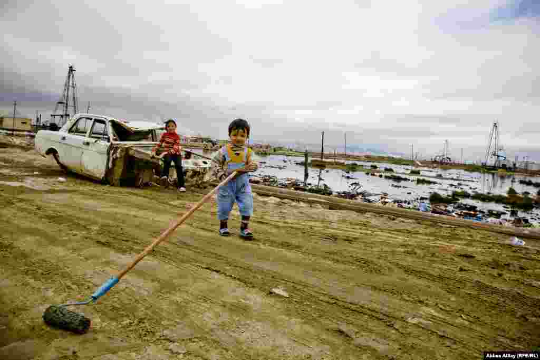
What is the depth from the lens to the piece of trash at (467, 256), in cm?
377.5
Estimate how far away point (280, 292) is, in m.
2.459
